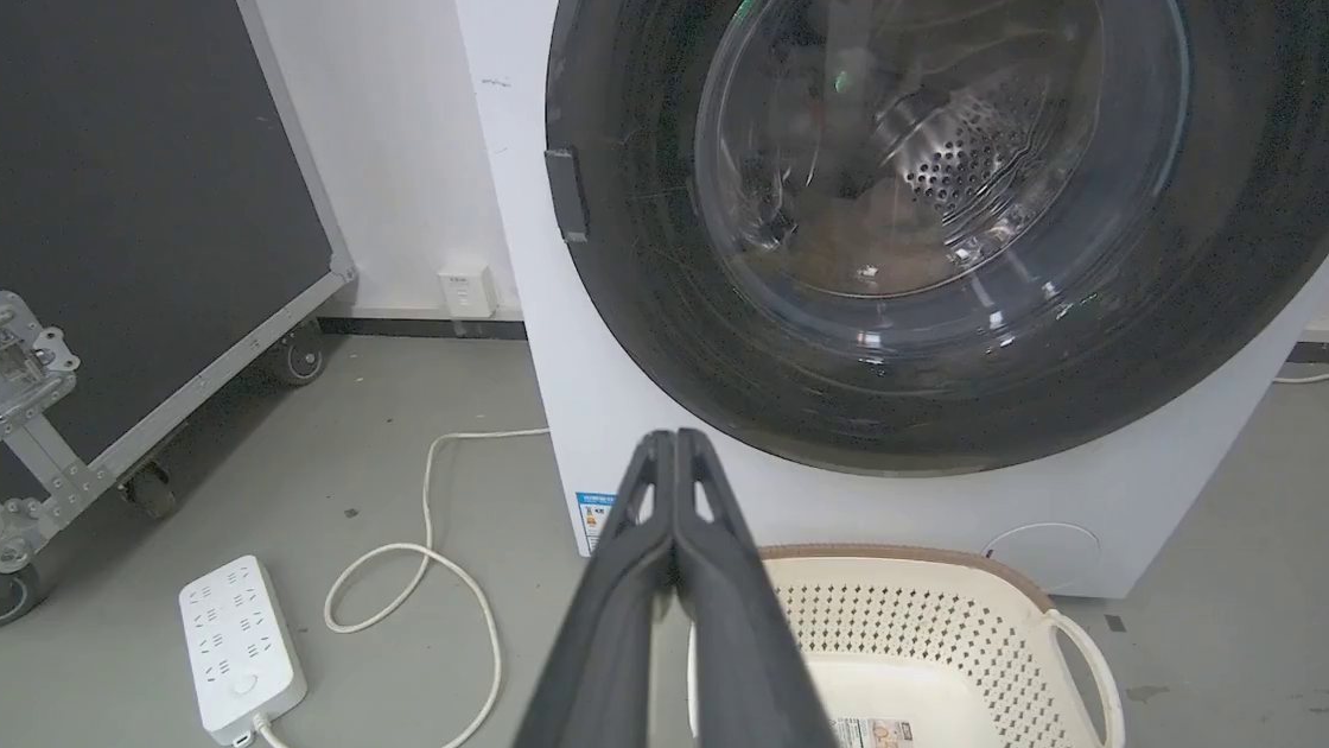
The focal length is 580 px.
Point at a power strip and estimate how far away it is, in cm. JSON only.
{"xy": [245, 670], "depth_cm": 61.8}
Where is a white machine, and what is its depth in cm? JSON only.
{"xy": [930, 239], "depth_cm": 44.9}
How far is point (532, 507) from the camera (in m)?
0.820
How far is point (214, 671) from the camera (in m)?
0.619
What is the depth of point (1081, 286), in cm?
40.7
